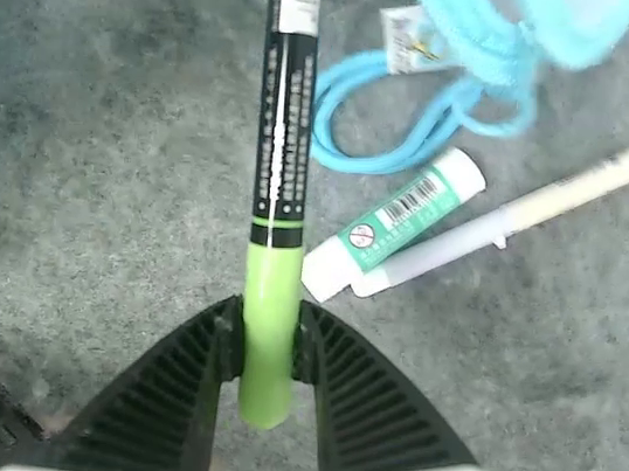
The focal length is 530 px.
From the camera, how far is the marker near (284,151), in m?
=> 0.117 metres
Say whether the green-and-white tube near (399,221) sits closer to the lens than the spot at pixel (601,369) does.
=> yes
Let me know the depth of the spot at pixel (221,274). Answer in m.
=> 0.223 metres
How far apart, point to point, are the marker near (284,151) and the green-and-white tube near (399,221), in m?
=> 0.100 metres
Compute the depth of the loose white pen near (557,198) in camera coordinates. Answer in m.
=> 0.222 metres
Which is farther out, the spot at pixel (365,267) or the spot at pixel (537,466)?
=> the spot at pixel (537,466)
